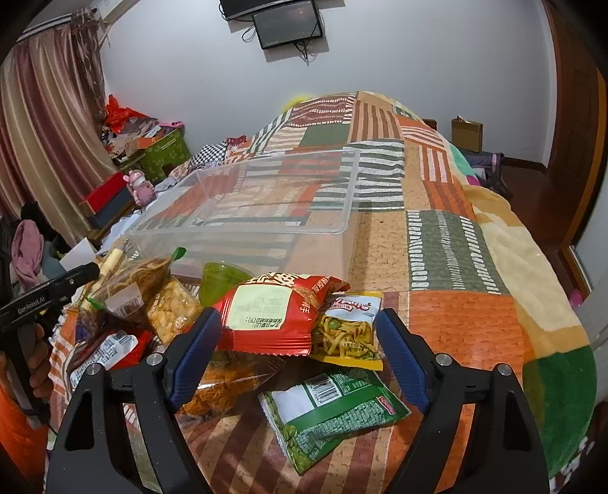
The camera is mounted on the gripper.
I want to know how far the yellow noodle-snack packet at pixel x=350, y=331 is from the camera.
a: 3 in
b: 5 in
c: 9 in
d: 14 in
b
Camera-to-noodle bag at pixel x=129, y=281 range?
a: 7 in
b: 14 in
a
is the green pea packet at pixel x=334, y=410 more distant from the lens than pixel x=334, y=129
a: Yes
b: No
b
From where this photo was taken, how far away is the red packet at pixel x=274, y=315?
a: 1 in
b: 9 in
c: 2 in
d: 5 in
d
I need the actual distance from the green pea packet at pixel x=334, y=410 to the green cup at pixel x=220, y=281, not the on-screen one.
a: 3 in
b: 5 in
b
